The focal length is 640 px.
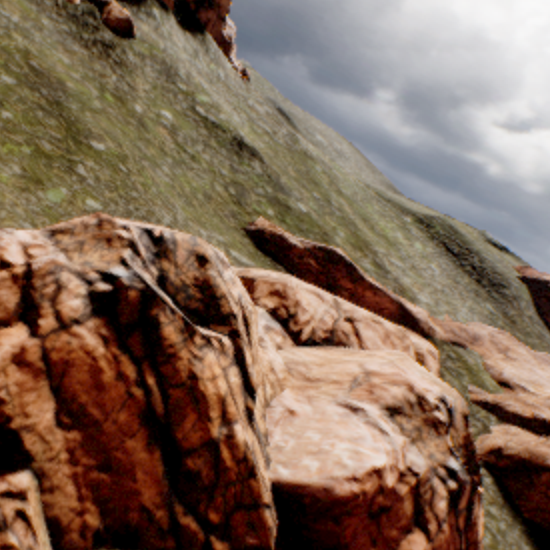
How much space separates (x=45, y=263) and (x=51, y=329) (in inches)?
96.6

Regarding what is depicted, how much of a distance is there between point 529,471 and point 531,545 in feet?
17.3

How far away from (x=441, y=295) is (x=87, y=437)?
53.5 metres

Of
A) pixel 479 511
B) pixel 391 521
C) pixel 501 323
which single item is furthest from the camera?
pixel 501 323

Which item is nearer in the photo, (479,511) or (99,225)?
(99,225)

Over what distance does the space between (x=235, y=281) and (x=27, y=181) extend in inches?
527

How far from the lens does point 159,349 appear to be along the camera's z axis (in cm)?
2128

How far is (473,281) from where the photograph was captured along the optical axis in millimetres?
77134

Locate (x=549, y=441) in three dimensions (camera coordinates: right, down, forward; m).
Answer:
(19.16, 12.16, 49.56)

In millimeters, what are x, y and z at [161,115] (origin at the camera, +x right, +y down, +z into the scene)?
(-9778, -13179, 53177)

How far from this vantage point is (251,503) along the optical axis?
2268cm

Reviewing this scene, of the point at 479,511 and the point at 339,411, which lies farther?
the point at 479,511

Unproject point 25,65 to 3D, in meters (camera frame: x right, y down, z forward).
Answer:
(-17.39, -14.44, 42.75)

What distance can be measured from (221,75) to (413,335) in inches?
1486

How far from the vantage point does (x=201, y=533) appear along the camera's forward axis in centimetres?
2117

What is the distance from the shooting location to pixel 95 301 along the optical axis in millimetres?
20315

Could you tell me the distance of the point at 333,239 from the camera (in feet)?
192

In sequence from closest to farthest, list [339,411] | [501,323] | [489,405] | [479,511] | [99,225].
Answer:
[99,225] → [339,411] → [479,511] → [489,405] → [501,323]

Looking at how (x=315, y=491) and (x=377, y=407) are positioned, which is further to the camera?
(x=377, y=407)

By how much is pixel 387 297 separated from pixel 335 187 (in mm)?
24872

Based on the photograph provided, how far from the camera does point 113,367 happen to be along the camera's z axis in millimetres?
19928

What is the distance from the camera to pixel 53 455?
58.9 feet

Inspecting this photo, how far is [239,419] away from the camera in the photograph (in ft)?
76.4
